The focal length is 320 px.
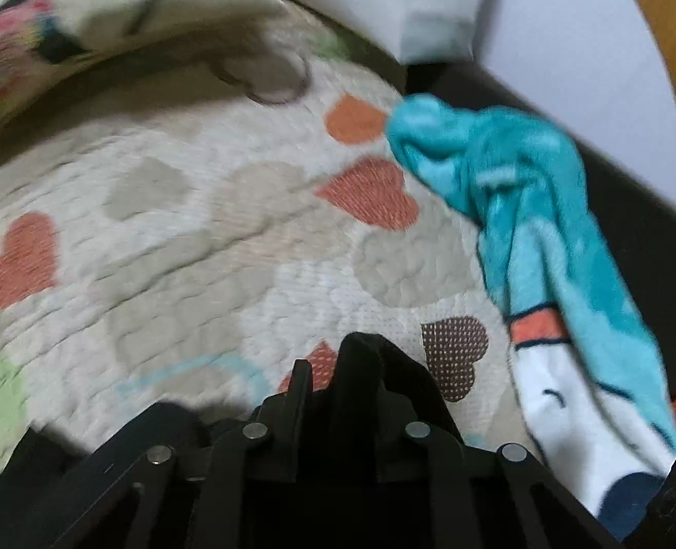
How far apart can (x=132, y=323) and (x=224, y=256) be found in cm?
8.0

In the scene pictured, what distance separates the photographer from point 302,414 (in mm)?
90

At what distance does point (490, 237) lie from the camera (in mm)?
263

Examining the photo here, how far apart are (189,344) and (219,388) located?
34mm

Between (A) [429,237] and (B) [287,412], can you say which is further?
(A) [429,237]

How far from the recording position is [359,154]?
0.964ft

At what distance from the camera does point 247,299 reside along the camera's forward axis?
0.685 feet

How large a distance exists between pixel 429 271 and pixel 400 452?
0.211 metres

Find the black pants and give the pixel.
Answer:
[373, 366]

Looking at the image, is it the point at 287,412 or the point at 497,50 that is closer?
the point at 287,412

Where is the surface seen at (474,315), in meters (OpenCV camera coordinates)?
(0.124, 0.036, 0.269)

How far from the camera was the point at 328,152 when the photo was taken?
0.933ft

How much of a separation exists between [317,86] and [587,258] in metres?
0.339

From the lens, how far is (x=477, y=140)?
0.274m

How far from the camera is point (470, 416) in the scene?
0.227 metres

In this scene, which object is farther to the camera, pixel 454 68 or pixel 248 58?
pixel 454 68

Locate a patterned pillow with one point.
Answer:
[54, 32]

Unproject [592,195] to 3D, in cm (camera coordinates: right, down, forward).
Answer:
(31.5, -10.2, 28.9)

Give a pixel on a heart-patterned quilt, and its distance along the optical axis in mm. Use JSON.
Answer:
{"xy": [193, 247], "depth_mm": 207}

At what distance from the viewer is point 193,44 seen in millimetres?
259
